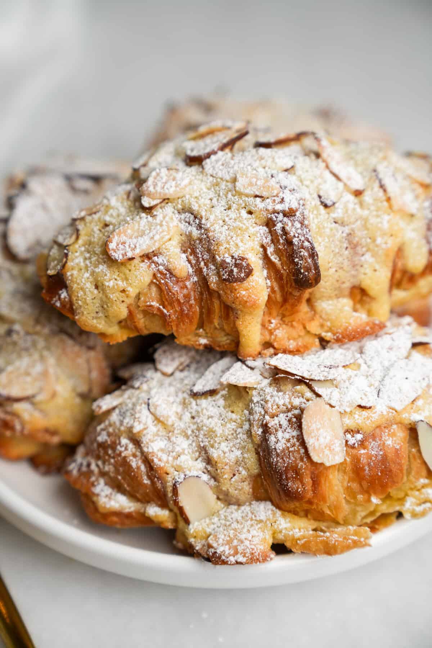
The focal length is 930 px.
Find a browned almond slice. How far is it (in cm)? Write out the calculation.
Pixel: (142, 234)
Endpoints: (109, 254), (175, 214)
Span in the image = sqrt((175 - 109)^2 + (254 - 214)^2) = 77 px
True span: about 2.2 cm
Distance = focal length * true span / span in the image = 930 * 2.2 / 77 = 26.6 cm
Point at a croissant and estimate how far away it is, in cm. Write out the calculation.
Pixel: (262, 118)
Endpoints: (165, 113), (388, 136)
Span in the image = sqrt((388 - 165)^2 + (136 - 113)^2) = 224 px
True span: about 9.2 cm
Distance = focal length * true span / span in the image = 930 * 9.2 / 224 = 38.2 cm
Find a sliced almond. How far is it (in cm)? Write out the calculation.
Pixel: (315, 363)
Endpoints: (269, 365), (358, 358)
Span in the image = sqrt((358 - 269)^2 + (365 - 358)^2) = 89 px
True span: about 2.6 cm
Distance = focal length * true span / span in the image = 930 * 2.6 / 89 = 27.2 cm
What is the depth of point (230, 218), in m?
0.263
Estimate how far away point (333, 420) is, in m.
0.258
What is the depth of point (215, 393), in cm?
27.7
